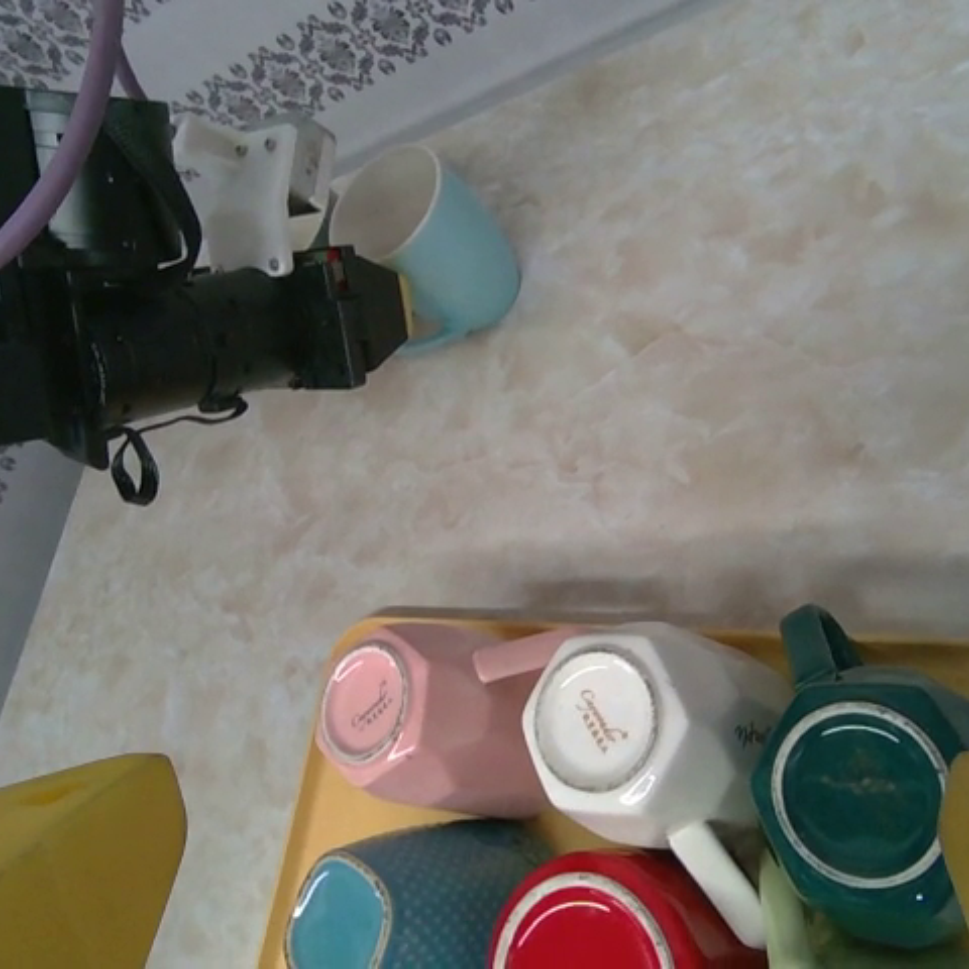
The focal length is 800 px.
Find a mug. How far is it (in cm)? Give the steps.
Position in the image: (433, 239)
Opposite edges: (371, 163), (480, 330)
Size in the image = √((480 − 371)² + (330 − 163)²) = 199 px
Actual size ≈ 12.2 cm
Depth = focal length × actual size ÷ size in the image = 800 × 12.2 ÷ 199 = 49.0 cm
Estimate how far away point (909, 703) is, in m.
0.21
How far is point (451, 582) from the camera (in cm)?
46.6
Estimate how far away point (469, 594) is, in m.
0.46
